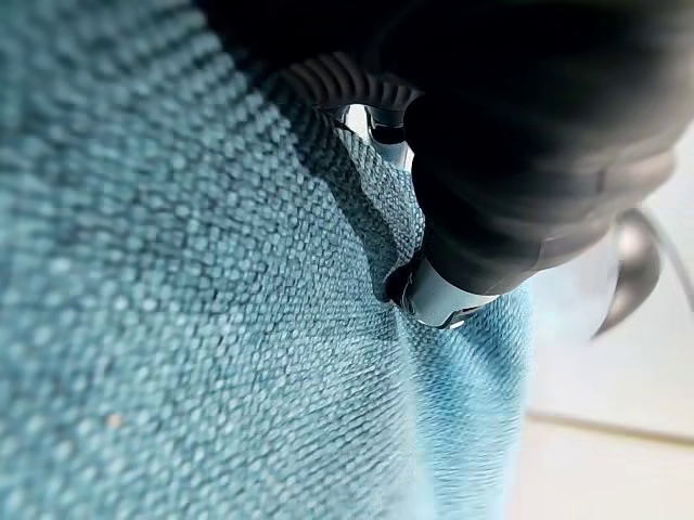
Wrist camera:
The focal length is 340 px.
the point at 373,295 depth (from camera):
0.098 meters
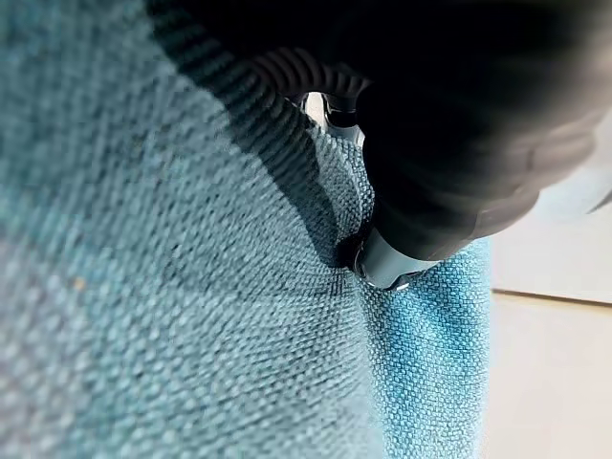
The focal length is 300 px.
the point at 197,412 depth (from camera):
0.064 meters
